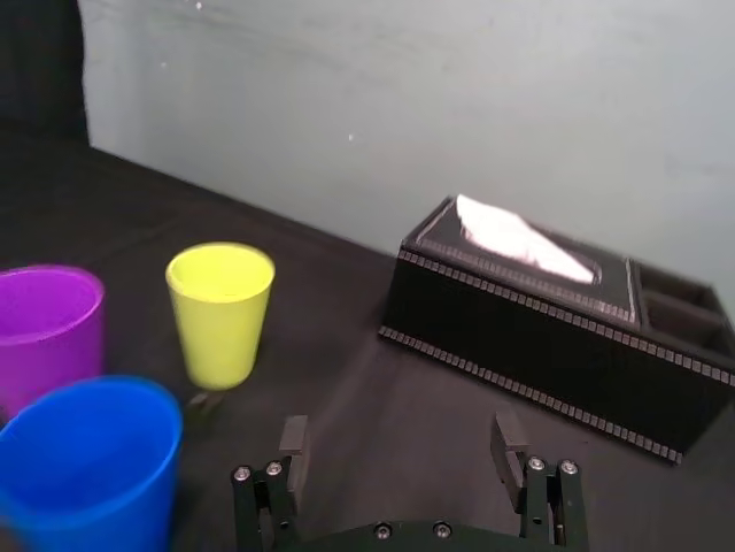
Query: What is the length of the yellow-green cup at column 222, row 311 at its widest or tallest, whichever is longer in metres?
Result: about 0.096m
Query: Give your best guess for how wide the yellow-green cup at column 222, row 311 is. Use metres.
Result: about 0.057m
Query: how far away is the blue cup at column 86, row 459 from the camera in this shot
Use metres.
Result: about 0.205m
